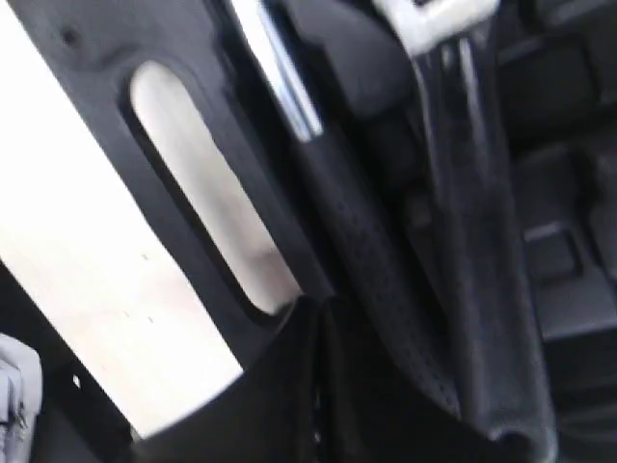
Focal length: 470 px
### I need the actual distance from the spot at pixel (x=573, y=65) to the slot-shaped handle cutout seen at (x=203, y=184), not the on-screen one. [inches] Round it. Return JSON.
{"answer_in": 5}

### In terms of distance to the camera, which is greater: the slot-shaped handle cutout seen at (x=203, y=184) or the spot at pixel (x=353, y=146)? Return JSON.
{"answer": "slot-shaped handle cutout seen at (x=203, y=184)"}

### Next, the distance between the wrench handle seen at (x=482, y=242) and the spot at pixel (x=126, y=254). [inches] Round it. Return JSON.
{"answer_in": 5}

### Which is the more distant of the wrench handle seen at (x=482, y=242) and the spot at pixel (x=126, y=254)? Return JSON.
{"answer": "spot at pixel (x=126, y=254)"}

